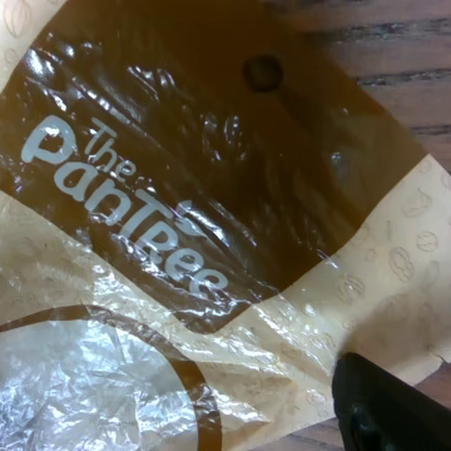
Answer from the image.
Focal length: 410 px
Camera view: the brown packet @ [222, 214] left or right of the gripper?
I'm going with right.

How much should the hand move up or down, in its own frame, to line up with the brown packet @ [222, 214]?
Go 3.5cm up.

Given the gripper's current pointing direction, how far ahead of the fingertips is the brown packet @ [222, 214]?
Approx. 1.1cm.

